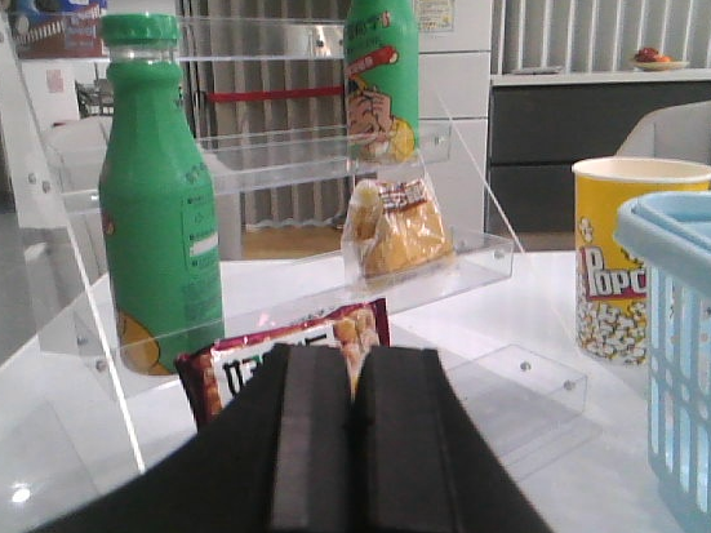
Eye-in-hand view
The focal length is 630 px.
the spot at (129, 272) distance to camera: 37.0 centimeters
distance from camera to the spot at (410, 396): 9.9 centimeters
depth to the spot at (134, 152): 35.6 centimeters
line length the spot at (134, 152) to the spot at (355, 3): 26.6 centimeters
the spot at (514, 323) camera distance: 70.5 centimeters
